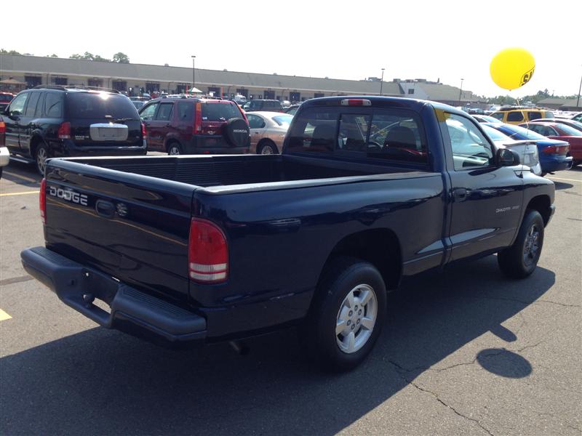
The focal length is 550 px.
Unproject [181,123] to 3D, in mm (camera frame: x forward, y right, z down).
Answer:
(13523, -2705, -2346)

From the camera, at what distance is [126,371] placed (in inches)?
147

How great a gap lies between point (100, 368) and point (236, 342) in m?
1.12

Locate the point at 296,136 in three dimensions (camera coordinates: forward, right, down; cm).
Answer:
(550, 5, -82)

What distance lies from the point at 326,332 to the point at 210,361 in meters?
0.96

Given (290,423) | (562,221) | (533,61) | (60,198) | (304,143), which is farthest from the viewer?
(533,61)

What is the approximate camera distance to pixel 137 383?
3582 mm

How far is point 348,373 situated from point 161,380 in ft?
4.17

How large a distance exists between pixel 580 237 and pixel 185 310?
7169 millimetres

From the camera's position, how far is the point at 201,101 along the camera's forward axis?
530 inches

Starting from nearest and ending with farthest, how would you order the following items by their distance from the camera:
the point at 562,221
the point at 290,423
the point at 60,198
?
the point at 290,423 → the point at 60,198 → the point at 562,221

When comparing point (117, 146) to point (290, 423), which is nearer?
point (290, 423)

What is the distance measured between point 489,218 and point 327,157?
1603mm

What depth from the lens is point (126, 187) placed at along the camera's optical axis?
10.7 ft

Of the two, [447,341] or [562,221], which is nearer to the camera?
[447,341]

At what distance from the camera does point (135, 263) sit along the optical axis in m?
3.30

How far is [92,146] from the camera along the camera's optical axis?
10867mm

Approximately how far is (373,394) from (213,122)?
10813 mm

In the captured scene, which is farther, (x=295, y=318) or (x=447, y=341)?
(x=447, y=341)

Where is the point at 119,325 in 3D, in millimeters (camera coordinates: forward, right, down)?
(3109, -973, 614)

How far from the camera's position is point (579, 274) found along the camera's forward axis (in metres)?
6.32

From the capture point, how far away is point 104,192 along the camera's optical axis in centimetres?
344

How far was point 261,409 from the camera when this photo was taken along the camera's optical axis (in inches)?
130
